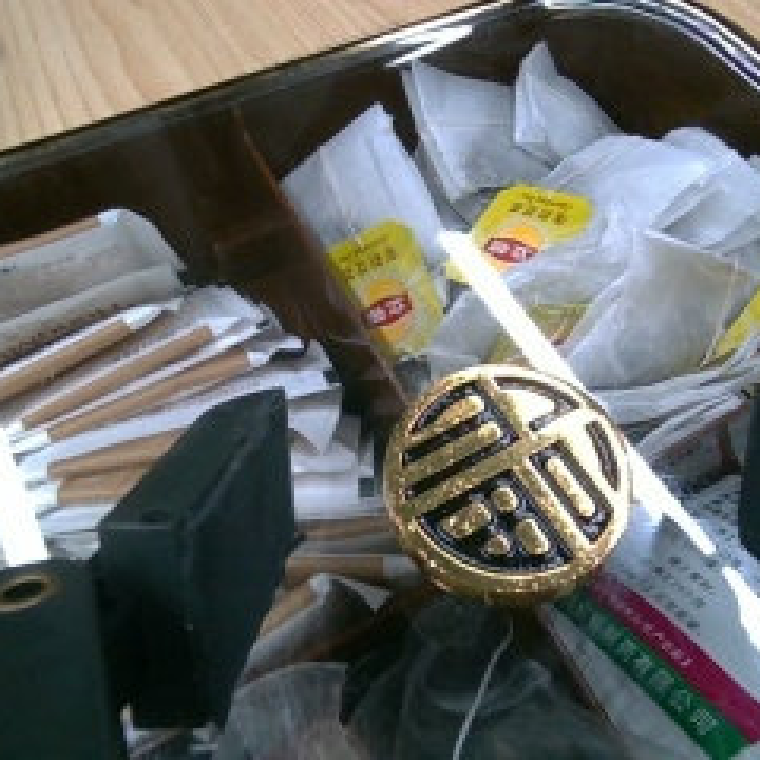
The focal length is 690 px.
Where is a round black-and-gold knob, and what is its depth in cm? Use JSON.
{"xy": [508, 482], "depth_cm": 8.3}
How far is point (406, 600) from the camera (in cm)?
11.3
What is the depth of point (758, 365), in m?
0.14
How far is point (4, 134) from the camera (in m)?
0.24
